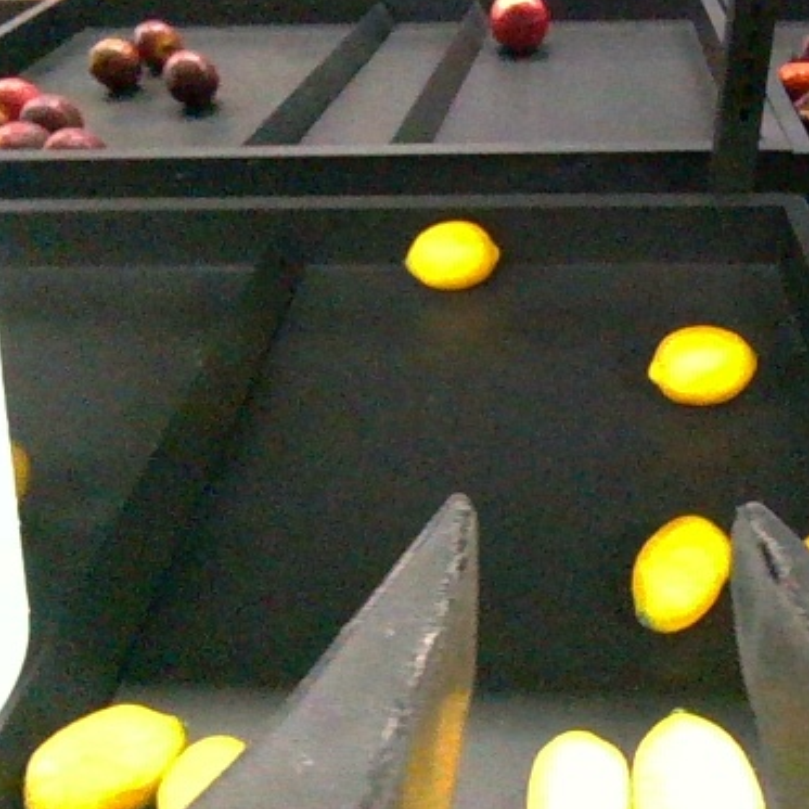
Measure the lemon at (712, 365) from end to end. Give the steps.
True size: about 8.9 cm
Opposite edges: (649, 365), (755, 365)
Size in pixels = 755 - 649 = 106 px
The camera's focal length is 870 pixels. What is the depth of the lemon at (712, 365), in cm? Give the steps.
Distance = focal length * true size / size in pixels = 870 * 8.9 / 106 = 73.0 cm
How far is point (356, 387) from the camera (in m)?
0.77
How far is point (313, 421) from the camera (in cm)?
73.3
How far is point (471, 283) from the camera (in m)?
0.88
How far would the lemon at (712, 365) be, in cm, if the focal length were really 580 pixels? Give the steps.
Distance = focal length * true size / size in pixels = 580 * 8.9 / 106 = 48.7 cm
